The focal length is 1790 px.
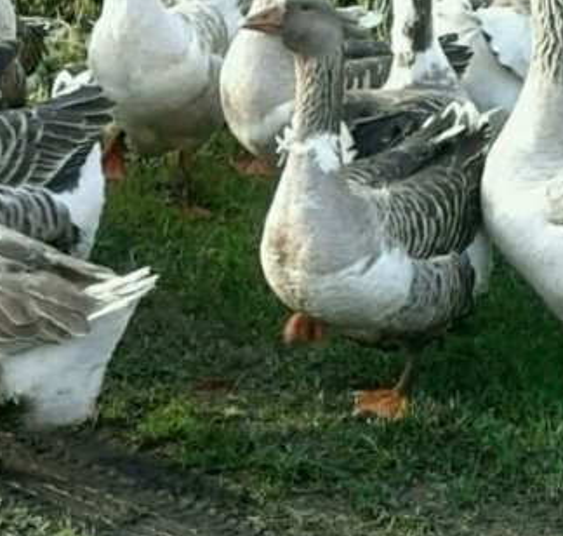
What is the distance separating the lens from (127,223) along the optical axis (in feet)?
25.0

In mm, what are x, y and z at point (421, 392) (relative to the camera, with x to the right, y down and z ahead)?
(481, 429, 6254)

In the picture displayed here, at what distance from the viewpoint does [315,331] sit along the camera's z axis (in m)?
6.63

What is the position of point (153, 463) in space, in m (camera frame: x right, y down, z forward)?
(-0.41, 0.62, 5.70)

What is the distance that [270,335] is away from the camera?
6647 mm

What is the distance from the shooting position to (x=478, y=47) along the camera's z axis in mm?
7948

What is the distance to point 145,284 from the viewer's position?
532 centimetres

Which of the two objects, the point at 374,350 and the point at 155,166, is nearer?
the point at 374,350

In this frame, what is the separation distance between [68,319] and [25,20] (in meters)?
3.54

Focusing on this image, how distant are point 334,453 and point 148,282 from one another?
36.9 inches

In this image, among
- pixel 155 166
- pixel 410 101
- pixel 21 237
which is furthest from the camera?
pixel 155 166

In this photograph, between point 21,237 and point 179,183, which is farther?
point 179,183

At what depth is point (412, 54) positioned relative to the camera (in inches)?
285

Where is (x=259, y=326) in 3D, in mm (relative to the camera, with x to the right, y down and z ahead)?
(-82, 217, 6703)

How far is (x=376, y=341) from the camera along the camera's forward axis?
631 cm

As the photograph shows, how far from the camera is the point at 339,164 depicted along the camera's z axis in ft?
19.8

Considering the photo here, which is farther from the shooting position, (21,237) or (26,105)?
(26,105)

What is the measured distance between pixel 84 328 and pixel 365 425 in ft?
3.84

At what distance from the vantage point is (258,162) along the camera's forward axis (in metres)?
7.98

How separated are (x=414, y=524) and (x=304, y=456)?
1.70ft

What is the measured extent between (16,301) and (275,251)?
105 centimetres

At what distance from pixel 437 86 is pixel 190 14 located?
1.30 meters

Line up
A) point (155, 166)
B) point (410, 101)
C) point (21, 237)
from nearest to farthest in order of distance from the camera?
point (21, 237) → point (410, 101) → point (155, 166)
